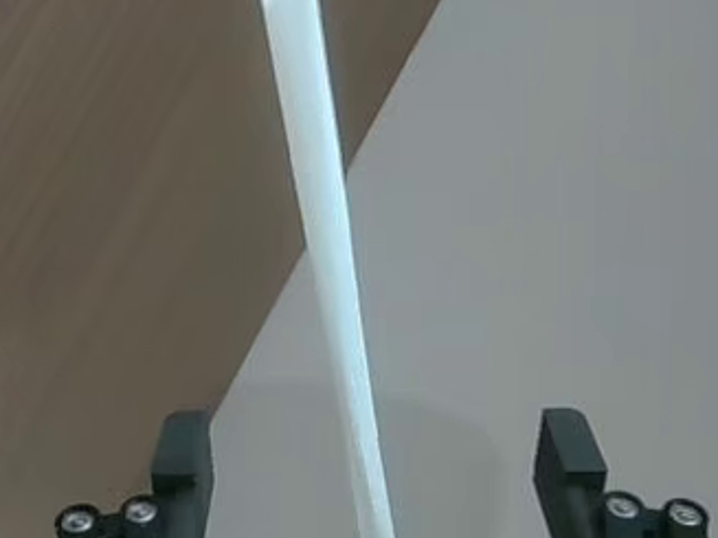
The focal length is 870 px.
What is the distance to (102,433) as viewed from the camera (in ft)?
1.771

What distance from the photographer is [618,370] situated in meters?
0.638

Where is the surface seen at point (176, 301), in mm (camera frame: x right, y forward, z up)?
(-115, 546, -21)

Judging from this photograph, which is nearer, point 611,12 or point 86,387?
point 86,387

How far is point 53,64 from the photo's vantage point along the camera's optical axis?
0.336m

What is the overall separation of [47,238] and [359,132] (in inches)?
14.06

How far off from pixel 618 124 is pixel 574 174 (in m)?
0.050

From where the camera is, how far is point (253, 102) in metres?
0.508

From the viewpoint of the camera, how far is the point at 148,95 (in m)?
0.406

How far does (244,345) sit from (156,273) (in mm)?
214

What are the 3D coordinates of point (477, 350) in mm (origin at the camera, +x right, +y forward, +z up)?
(92, 674, -63)

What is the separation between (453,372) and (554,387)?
0.078 metres

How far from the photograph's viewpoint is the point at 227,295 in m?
0.619

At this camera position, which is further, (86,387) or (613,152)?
(613,152)

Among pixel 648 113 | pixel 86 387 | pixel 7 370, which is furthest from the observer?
pixel 648 113

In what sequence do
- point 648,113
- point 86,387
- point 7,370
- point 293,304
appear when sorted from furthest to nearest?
point 293,304 → point 648,113 → point 86,387 → point 7,370

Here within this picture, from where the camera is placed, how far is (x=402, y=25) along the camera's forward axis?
668 millimetres

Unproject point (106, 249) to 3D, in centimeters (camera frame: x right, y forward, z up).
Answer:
(-12.8, 43.9, 1.0)

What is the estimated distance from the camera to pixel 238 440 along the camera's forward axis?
0.720 metres

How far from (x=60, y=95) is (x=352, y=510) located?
1.464ft

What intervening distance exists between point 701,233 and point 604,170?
0.084m

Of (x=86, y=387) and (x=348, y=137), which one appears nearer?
(x=86, y=387)

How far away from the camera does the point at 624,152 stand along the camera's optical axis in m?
0.654
